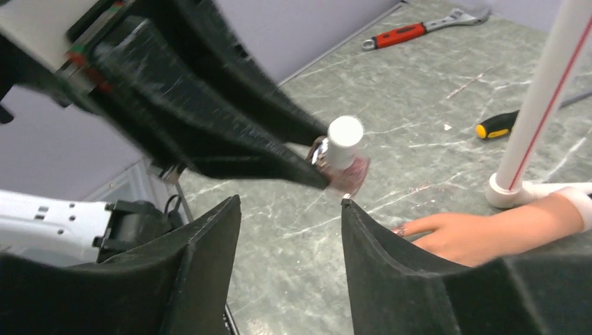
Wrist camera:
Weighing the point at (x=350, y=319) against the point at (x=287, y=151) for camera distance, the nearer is the point at (x=287, y=151).
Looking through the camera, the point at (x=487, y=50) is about 21.8 inches away.
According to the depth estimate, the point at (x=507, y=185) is 13.6 inches from the camera.
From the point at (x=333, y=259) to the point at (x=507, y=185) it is 9.2 inches.
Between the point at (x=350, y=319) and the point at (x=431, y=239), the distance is 5.5 inches.
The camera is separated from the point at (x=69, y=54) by 4.4 inches.
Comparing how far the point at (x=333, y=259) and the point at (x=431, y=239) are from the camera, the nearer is the point at (x=431, y=239).
